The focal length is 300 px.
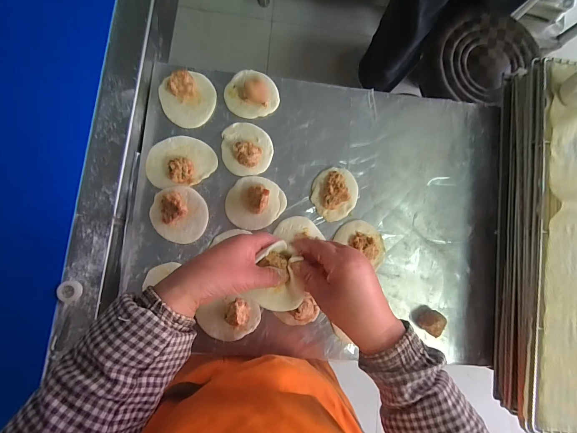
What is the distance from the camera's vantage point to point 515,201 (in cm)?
52.7

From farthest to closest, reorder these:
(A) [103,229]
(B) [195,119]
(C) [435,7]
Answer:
(C) [435,7] → (B) [195,119] → (A) [103,229]

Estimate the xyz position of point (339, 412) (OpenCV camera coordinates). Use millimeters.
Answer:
(70, 268, 406)

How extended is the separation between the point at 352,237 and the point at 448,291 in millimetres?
209

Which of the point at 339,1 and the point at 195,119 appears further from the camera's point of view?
the point at 339,1

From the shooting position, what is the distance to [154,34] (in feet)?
1.71

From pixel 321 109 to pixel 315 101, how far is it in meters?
0.02

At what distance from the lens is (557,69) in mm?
503

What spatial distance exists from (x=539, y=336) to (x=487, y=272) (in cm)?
12.3

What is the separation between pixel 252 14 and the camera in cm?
144.8

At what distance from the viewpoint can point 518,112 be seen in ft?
1.76

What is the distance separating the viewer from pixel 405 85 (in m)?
1.06

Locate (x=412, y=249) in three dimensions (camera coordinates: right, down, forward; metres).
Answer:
(0.226, 0.060, 0.541)

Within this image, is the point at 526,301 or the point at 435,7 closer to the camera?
the point at 526,301

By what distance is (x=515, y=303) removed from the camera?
0.50 m

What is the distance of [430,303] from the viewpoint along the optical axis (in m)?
0.53

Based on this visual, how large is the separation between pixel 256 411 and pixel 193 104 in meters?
0.47

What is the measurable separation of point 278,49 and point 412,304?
130.7 centimetres

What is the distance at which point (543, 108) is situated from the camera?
49.0 cm

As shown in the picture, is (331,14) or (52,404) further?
(331,14)

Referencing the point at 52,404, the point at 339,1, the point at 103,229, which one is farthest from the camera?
the point at 339,1

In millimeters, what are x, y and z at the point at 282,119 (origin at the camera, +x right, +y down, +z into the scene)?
(-11, -178, 546)

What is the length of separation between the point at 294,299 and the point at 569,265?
448mm
